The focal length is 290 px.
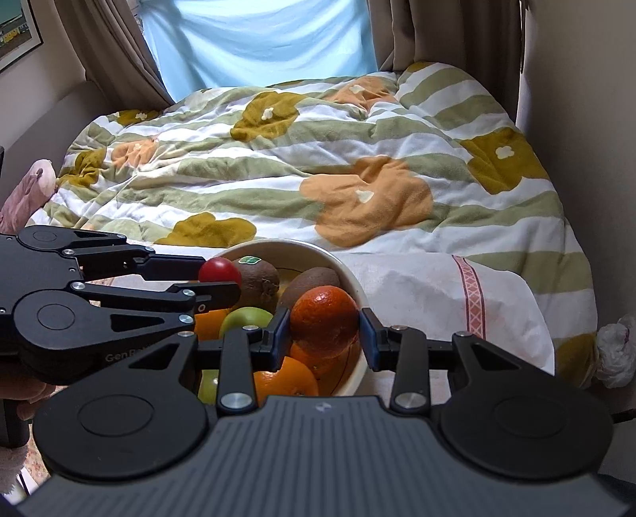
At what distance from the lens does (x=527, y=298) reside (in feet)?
0.766

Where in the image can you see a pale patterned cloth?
[429, 294]

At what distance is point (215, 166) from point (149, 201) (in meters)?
0.250

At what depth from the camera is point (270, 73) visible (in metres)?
1.271

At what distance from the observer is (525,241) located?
42.9 cm

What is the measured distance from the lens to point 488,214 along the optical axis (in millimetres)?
519

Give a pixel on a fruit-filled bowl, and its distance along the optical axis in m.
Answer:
[338, 266], 0.262 m

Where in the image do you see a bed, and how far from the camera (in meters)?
(572, 255), 0.389 meters

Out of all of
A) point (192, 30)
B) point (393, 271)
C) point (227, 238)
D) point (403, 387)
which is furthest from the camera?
point (192, 30)

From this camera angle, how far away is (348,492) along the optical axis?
1.31 inches

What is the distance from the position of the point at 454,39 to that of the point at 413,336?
1141mm

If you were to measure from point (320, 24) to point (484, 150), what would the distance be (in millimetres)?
959

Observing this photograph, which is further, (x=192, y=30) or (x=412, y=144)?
(x=192, y=30)

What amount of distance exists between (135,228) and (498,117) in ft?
3.550

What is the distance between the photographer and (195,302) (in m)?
0.150

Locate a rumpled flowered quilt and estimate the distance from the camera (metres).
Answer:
[278, 167], 0.732 metres

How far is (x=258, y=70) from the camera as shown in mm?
1268

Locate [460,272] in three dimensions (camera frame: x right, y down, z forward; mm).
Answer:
(142, 28, 280)

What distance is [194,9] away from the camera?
1.014m

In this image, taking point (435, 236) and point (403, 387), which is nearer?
point (403, 387)

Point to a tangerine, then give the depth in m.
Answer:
[324, 316], 0.132 m

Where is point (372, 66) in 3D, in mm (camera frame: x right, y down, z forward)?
(234, -823, 1183)
